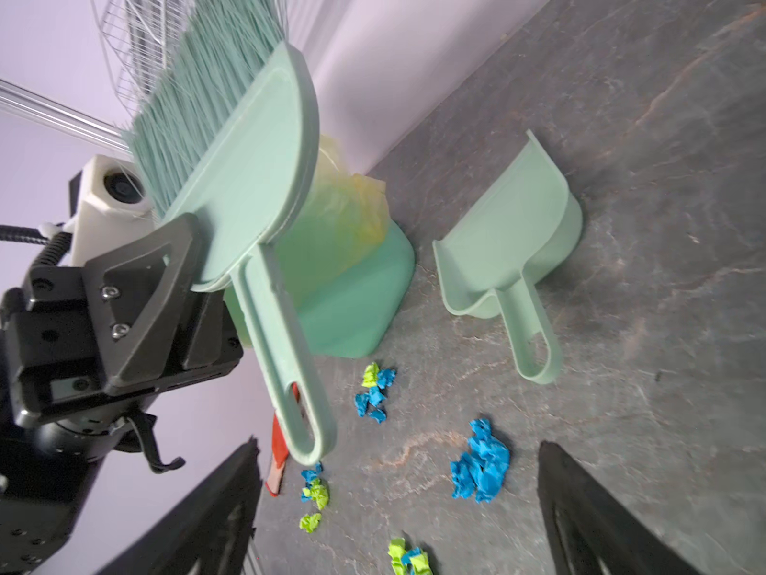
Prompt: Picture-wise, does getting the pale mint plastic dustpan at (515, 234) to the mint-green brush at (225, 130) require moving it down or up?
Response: Up

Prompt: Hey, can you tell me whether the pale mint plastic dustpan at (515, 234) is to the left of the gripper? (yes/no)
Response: No

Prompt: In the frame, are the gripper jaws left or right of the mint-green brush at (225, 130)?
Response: Right

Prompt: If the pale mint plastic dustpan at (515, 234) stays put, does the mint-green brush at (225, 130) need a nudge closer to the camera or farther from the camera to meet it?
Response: Farther

